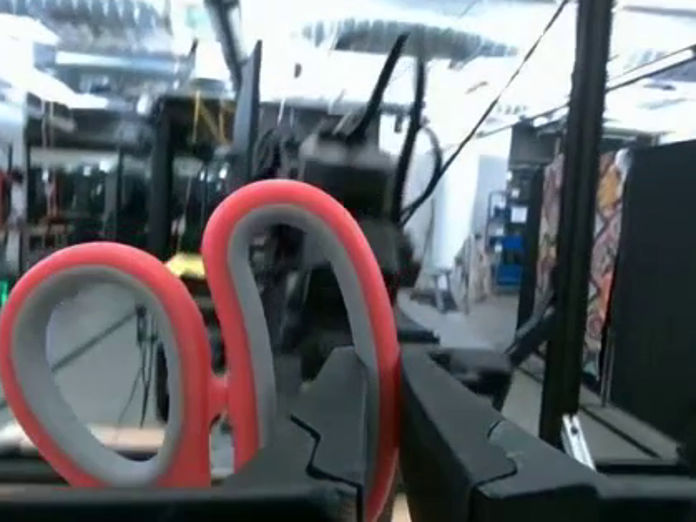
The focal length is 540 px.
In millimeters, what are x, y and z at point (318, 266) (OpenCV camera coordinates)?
(-15, 3, 263)

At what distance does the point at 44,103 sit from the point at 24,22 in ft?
2.138

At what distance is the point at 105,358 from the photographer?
357.0 cm

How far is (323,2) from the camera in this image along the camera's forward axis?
13.340 ft

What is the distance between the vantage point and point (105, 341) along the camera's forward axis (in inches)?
152.05

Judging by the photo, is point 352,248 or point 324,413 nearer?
point 324,413

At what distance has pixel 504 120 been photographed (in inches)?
185.40

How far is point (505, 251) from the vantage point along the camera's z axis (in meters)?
4.645

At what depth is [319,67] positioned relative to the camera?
175.04 inches

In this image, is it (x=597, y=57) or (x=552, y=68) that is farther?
(x=552, y=68)

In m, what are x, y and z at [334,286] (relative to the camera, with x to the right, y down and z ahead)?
(-0.007, 0.013, 0.272)

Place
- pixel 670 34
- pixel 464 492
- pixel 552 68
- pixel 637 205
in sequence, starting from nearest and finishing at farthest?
1. pixel 464 492
2. pixel 637 205
3. pixel 670 34
4. pixel 552 68

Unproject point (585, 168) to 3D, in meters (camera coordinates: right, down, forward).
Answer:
(0.285, -0.111, 0.663)

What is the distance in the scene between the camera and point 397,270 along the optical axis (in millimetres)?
274

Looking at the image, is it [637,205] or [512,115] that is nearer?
[637,205]

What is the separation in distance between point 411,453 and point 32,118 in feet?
17.583

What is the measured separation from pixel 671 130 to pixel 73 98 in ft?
15.979

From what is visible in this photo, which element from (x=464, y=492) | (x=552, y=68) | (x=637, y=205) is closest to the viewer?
(x=464, y=492)

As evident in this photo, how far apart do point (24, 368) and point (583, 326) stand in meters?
0.676

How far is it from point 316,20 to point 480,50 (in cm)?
133.8

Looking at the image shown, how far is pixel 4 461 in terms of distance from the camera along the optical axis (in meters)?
0.613

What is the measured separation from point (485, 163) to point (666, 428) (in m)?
2.521

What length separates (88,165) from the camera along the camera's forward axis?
15.184ft
